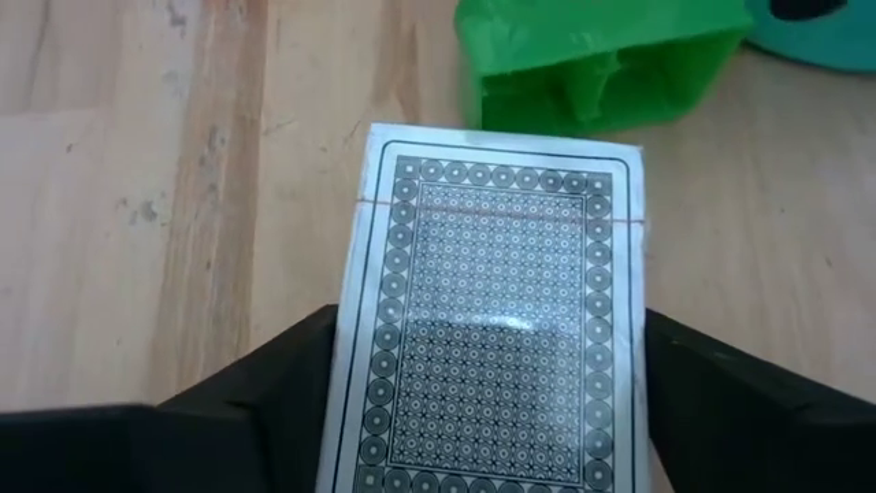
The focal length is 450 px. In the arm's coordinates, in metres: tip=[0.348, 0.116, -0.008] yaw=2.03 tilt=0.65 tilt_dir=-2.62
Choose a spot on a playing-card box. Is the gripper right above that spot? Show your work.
Playing-card box: pixel (493, 315)
Where the gripper would land: (483, 325)
Gap right in the image ≈ 0.002 m
Gap up in the image ≈ -0.001 m
Image right, in the arm's axes = (cos(yaw), sin(yaw)) = (cos(2.03), sin(2.03)) = (-0.443, 0.896)
Image up, in the arm's axes = (-sin(yaw), cos(yaw)) = (-0.896, -0.443)
Move = gap right · image right + gap up · image up = 0.002 · (-0.443, 0.896) + (-0.001) · (-0.896, -0.443) = (0.000, 0.002) m
Target = tip + move = (0.348, 0.116) + (0.000, 0.002) = (0.348, 0.118) m
Length of the move = √(0.000² + 0.002²) = 0.002 m
Lined up (within 0.02 m)? 0.002 < 0.02, so yes
